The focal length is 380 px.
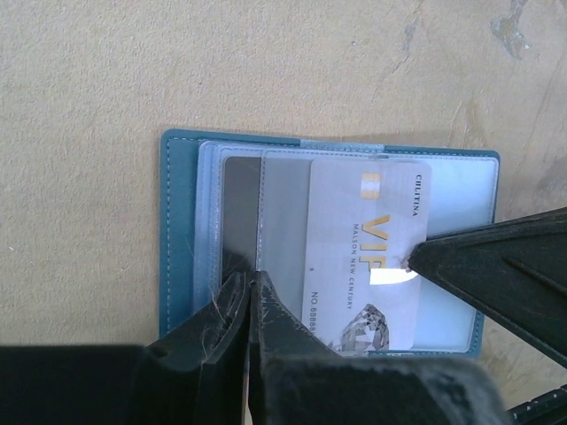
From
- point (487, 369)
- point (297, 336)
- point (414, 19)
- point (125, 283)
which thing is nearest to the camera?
point (297, 336)

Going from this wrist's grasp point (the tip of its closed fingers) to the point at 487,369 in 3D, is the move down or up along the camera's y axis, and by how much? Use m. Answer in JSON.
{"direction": "down", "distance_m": 0.077}

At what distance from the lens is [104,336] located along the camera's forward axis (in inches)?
5.47

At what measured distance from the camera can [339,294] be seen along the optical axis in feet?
0.54

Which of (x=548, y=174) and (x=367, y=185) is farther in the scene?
(x=548, y=174)

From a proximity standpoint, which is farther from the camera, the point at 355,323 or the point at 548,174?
the point at 548,174

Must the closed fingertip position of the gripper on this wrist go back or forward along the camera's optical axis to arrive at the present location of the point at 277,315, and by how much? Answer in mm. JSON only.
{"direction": "back", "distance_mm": 51}

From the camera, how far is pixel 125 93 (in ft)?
0.45

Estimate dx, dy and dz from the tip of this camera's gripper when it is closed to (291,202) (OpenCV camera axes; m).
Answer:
(0.016, -0.030, 0.006)

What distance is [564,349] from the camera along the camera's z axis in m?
0.15

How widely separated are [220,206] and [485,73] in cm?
18.1

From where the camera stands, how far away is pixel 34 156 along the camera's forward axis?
12.4 cm

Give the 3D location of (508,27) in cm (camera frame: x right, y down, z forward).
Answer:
(13.6, -11.1, 23.3)

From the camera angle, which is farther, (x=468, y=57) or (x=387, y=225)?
(x=468, y=57)

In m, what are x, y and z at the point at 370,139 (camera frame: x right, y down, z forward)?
(0.043, -0.036, 0.190)

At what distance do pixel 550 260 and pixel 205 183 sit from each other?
136 mm

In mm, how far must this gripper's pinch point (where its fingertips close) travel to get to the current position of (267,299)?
39

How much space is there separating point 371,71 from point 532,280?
0.12 metres

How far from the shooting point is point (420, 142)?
8.11 inches

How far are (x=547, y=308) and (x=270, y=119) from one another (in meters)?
0.13

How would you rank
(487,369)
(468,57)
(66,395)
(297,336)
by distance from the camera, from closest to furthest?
(66,395) < (297,336) < (468,57) < (487,369)

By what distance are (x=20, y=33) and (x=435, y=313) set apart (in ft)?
0.64

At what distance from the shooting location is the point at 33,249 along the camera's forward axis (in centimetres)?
12.6

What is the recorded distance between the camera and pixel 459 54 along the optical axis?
0.21 m

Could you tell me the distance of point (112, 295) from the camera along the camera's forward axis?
139mm

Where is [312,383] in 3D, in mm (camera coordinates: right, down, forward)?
(2, 14, 31)

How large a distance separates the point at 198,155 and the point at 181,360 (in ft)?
0.30
